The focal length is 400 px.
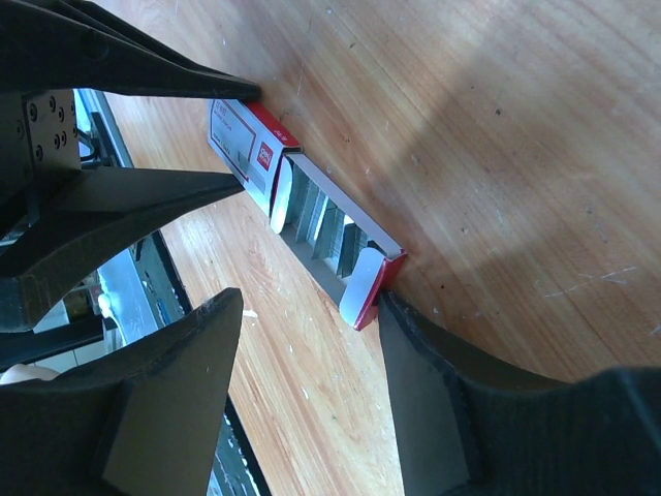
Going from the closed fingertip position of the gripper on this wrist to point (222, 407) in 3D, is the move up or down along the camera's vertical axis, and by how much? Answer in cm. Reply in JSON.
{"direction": "down", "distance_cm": 3.0}

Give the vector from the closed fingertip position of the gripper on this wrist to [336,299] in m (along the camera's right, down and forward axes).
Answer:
(0.010, 0.002, 0.011)

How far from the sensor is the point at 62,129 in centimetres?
16.9

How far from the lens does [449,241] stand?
0.404 ft

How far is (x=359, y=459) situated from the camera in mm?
194

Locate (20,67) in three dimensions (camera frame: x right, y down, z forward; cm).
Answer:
(-8.0, -4.6, 10.4)

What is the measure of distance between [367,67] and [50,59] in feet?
0.31

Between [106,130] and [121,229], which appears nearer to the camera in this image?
[121,229]

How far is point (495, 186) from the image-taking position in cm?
10.7

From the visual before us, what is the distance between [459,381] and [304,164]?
117 millimetres

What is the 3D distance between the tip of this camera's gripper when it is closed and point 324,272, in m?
0.02

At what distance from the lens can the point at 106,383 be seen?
2.47 inches

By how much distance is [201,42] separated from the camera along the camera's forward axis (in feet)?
0.76

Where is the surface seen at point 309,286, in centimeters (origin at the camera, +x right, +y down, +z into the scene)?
(-0.9, 2.0, 19.6)

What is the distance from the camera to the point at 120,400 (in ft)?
0.20

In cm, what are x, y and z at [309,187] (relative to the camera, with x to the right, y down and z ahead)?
(-0.7, -2.4, 16.4)

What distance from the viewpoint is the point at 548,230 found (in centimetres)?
9.8

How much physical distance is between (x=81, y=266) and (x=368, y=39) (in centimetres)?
12.7

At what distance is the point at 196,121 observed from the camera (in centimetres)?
26.3

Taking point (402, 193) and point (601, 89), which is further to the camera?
point (402, 193)

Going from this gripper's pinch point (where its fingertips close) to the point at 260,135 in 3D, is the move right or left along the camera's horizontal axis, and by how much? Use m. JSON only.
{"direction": "left", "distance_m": 0.023}

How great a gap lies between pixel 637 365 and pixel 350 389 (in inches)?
4.75

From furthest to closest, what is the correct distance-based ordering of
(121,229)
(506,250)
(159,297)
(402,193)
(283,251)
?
(159,297)
(283,251)
(121,229)
(402,193)
(506,250)

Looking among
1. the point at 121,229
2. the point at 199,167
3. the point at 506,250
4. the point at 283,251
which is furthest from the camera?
the point at 199,167

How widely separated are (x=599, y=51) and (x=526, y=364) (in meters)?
0.08

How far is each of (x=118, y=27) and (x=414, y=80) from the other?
0.13 metres

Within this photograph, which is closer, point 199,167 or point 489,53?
point 489,53
